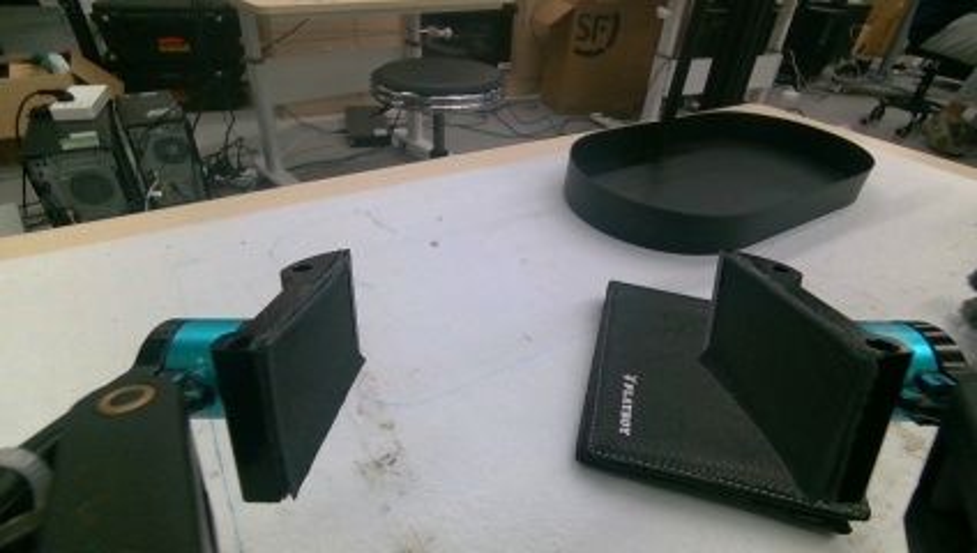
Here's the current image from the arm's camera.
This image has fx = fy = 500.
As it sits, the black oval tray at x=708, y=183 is 3 cm tall.
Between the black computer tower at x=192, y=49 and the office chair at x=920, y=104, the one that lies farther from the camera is the office chair.
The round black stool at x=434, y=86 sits 107 cm from the camera.
